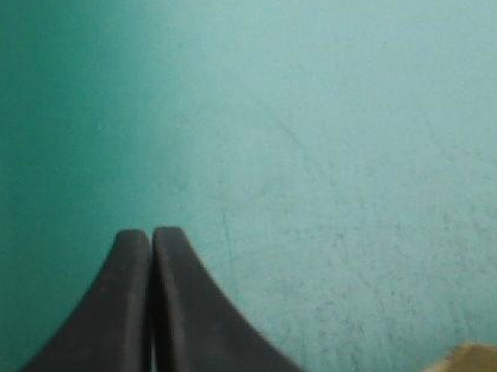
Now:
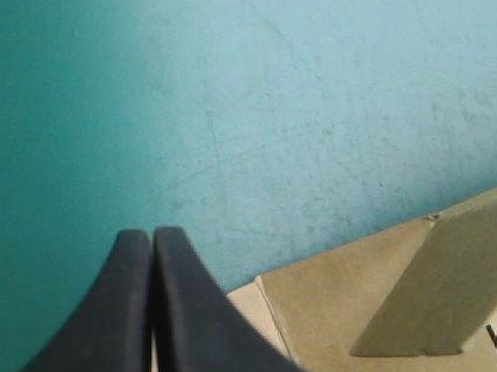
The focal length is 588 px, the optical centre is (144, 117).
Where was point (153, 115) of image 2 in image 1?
[168, 208]
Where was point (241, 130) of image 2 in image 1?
[254, 229]
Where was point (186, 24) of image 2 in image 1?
[204, 123]
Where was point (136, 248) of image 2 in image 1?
on the gripper
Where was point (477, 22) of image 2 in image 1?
[485, 138]
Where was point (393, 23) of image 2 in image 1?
[404, 134]
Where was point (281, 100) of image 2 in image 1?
[295, 202]
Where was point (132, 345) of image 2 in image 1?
on the gripper
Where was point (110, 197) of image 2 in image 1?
hidden
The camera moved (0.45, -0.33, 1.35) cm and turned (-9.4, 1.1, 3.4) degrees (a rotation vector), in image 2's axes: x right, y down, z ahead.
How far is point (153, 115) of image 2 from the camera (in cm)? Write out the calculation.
Same point in image 1: (168, 208)
Lens distortion: small
With the camera's turn undone = (168, 208) rotated by (9.4, -1.1, -3.4) degrees = (159, 110)
Shift in x = 159 − 153 = 6 px, too small to triangulate
Estimated depth ≈ 37.1 cm
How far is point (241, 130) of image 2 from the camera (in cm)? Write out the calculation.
Same point in image 1: (254, 229)
Lens distortion: small
With the camera's turn undone = (254, 229) rotated by (9.4, -1.1, -3.4) degrees = (244, 125)
Shift in y = 125 − 130 = -5 px, too small to triangulate
Estimated depth ≈ 36.7 cm
